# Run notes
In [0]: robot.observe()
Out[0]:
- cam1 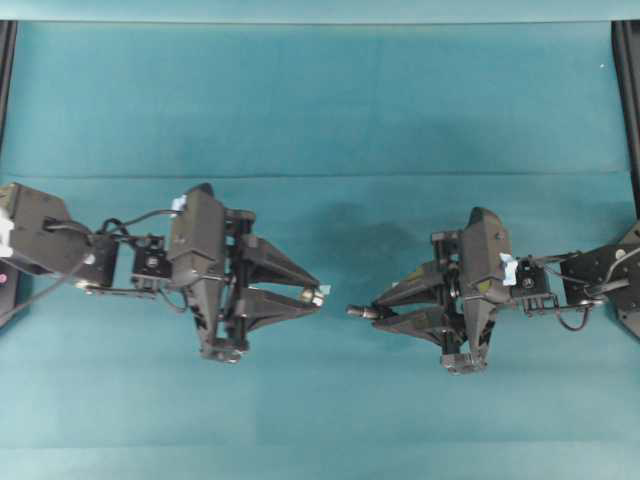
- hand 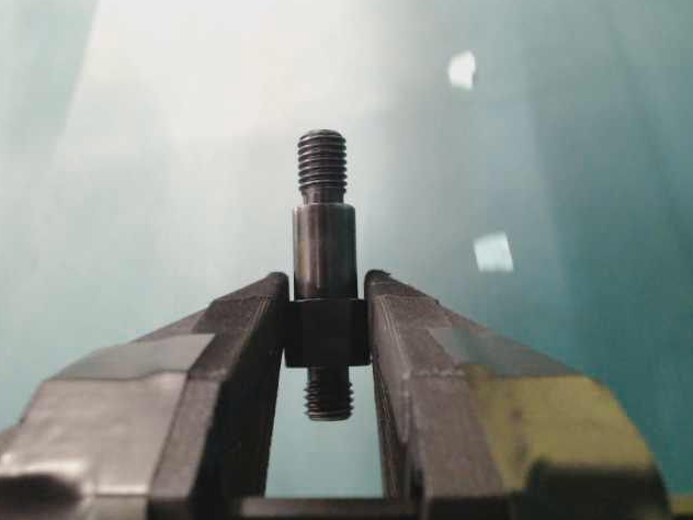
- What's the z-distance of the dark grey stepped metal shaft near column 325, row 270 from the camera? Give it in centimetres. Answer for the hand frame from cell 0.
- around 15.7 centimeters
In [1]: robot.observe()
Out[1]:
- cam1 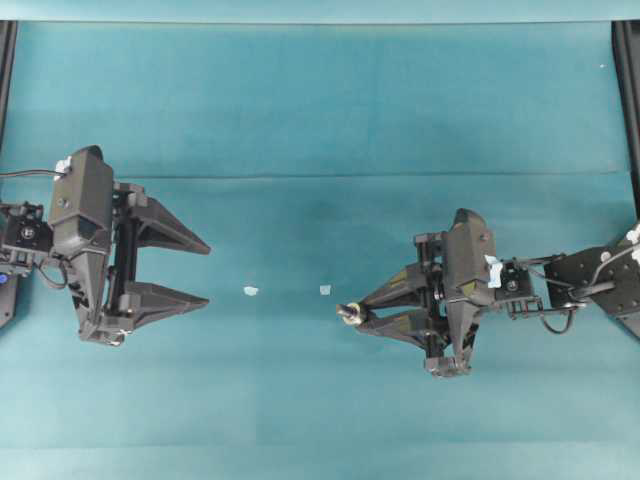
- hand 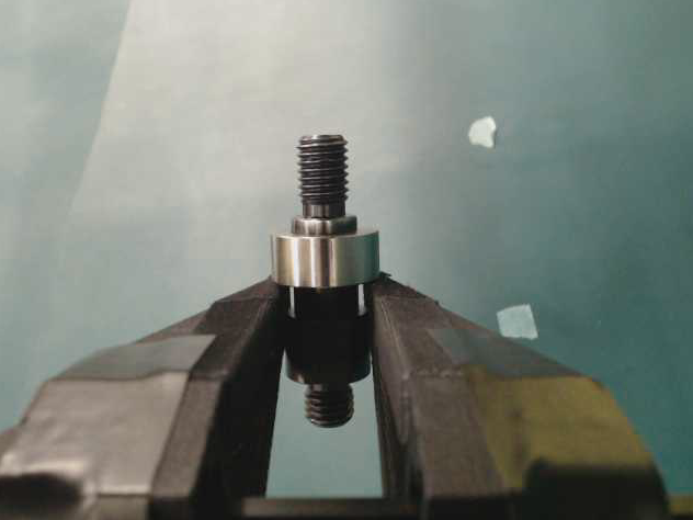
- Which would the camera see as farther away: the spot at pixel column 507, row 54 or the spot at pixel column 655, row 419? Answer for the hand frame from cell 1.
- the spot at pixel column 507, row 54
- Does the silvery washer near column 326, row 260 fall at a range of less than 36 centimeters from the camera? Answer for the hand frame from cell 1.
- yes
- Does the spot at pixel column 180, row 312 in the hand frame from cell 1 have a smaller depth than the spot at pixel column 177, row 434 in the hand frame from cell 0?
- no
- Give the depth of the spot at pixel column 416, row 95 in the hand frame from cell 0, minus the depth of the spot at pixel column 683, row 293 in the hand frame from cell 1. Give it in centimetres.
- 5.0 centimeters
